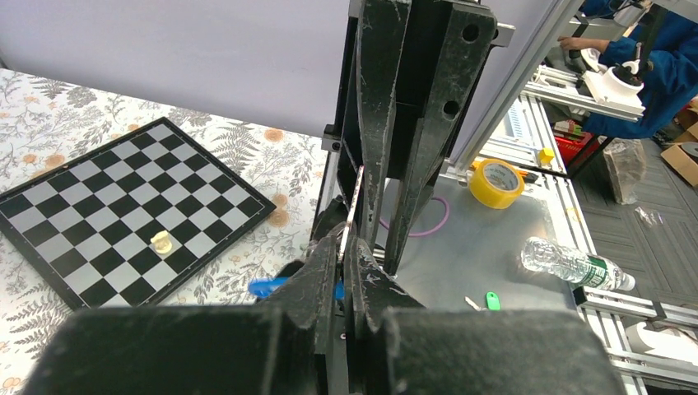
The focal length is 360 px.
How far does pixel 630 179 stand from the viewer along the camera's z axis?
78.09 inches

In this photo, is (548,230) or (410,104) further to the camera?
(548,230)

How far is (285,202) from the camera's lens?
66.9cm

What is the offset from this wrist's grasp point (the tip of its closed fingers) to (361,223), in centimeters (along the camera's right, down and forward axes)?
(0.7, -0.8, 1.6)

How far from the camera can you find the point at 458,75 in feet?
0.52

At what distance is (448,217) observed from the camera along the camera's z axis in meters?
0.72

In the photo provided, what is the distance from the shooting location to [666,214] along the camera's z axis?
213.2 centimetres

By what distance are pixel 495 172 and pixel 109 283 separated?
0.73 m

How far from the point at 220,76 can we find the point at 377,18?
2.164 feet

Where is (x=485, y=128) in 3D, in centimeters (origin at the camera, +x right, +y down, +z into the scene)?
(27.5, -14.8, 72.0)

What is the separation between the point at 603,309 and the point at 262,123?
0.79 meters

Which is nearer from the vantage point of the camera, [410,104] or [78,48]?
[410,104]

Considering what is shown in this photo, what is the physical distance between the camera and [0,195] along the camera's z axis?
0.55 metres

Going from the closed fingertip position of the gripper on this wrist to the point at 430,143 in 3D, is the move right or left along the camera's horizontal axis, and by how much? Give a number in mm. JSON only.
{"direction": "right", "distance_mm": 39}

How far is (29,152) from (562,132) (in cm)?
225.4

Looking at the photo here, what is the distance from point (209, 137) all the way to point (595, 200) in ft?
7.21

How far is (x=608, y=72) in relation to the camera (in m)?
1.09

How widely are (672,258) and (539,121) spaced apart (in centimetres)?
161.4

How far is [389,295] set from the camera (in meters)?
0.09

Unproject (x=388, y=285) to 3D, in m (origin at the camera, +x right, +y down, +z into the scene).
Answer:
(0.010, 0.022, 0.092)

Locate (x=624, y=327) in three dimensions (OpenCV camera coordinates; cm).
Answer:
(51.0, 23.6, 65.2)

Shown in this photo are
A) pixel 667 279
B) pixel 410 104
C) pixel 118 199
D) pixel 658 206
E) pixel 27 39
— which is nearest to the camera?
pixel 410 104

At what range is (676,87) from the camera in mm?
1034

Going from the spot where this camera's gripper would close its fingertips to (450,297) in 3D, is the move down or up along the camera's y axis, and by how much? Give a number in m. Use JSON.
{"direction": "down", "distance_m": 0.149}

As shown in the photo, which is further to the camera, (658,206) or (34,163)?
(658,206)

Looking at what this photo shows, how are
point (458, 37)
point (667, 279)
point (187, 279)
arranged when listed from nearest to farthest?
point (458, 37) → point (187, 279) → point (667, 279)

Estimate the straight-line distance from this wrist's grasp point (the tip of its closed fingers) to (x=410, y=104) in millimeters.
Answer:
84
